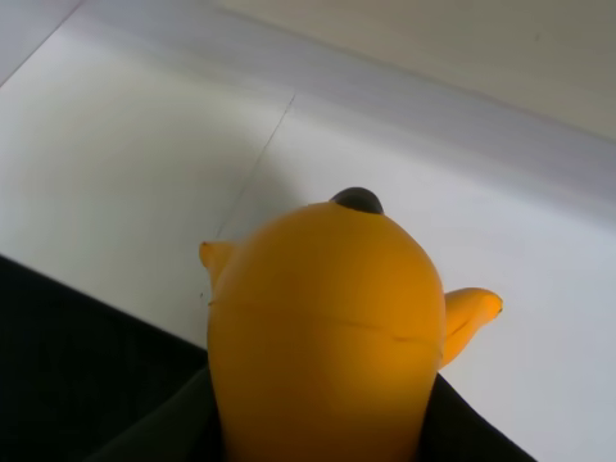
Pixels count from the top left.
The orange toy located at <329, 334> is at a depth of 0.070 metres.
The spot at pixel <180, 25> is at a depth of 0.264 metres.
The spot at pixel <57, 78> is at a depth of 0.245 metres.
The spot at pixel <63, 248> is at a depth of 0.197 metres.
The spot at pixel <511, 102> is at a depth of 0.239 metres.
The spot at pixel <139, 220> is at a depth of 0.206 metres.
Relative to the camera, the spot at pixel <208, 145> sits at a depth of 0.227 metres.
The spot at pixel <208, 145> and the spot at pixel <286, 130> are 0.044 metres apart.
